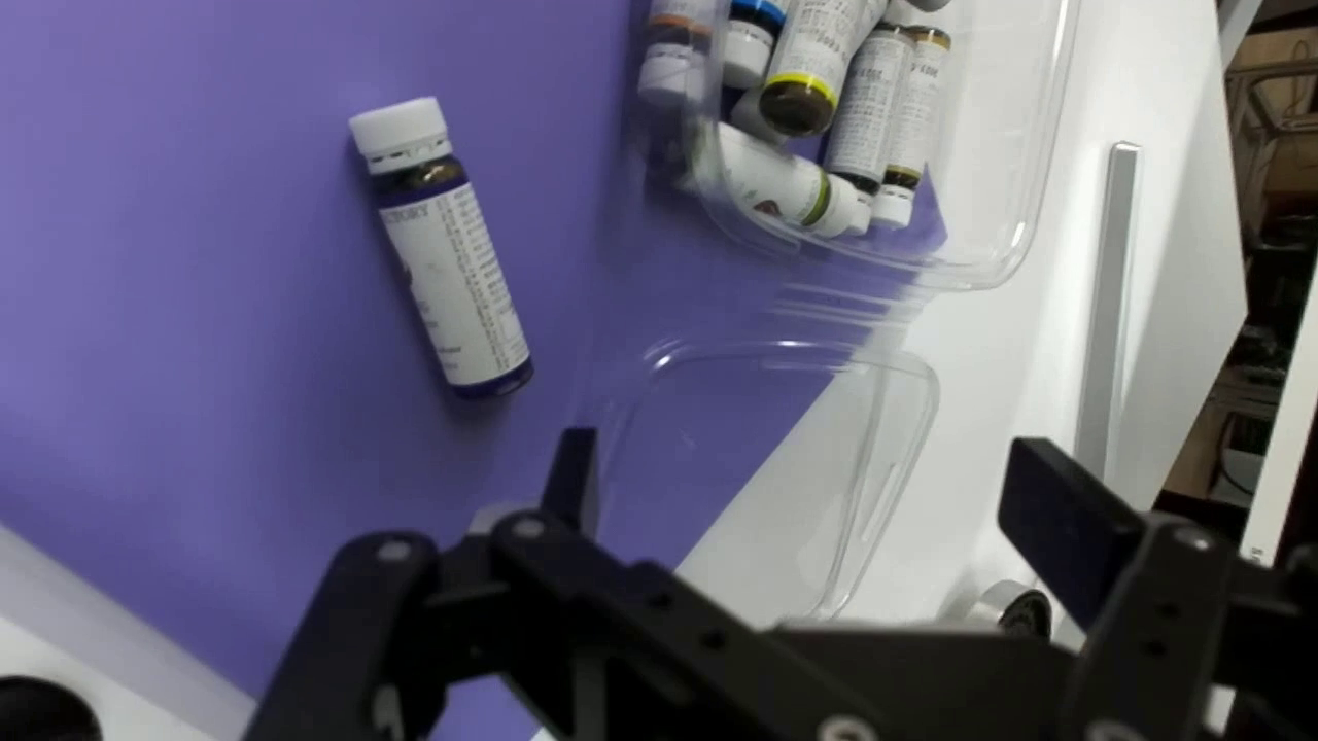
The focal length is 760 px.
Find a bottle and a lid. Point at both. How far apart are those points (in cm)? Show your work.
Bottle: at (427, 204), depth ≈ 18.7 cm
Lid: at (405, 127), depth ≈ 18.3 cm
Gap in the image plane ≈ 1.8 cm
Depth gap = 18.7 − 18.3 = 0.4 cm
Total distance = √(gap in the image plane² + depth gap²) = √(1.8² + 0.4²) = 1.8 cm
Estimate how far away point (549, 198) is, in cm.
23.3
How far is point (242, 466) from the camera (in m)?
0.19
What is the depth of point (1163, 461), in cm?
63.9
